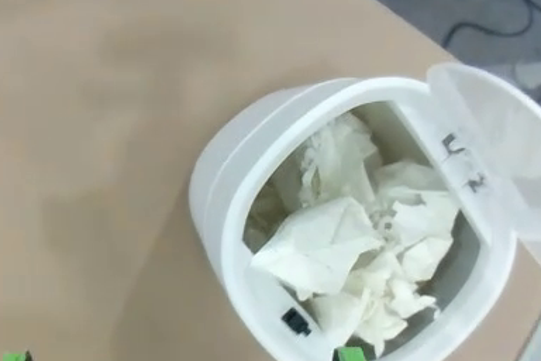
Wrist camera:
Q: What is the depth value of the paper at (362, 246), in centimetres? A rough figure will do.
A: 22 cm from the camera.
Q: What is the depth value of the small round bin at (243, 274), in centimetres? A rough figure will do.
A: 20 cm from the camera.
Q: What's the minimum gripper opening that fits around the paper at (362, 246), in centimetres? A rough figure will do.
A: It's about 5 cm across.
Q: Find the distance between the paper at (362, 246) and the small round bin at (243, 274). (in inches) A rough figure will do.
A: Estimated: 2 in.
